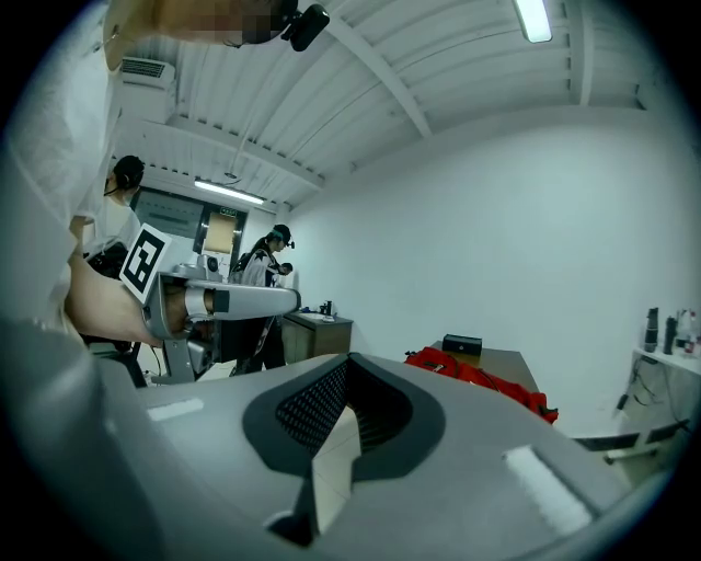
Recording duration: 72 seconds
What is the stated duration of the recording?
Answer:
72 seconds
distance the spot @ (482, 378) and the spot at pixel (459, 335)
Report lengths in feet.
Answer:
2.6 ft
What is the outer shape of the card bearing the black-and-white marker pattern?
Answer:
The card with the marker pattern is a flat square.
I'd like the distance from the camera to the spot at pixel (459, 335). Report lengths in feet.
Answer:
3.4 ft
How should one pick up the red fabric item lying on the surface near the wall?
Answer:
It should be grasped by a firm fold of its fabric and lifted slowly, so that it does not drag anything nearby with it.
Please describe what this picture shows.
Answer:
The picture is a fisheye view of a white-walled room with a sloping ribbed ceiling, where several people are present and grey robotic equipment or grippers appear in the foreground and at the left.
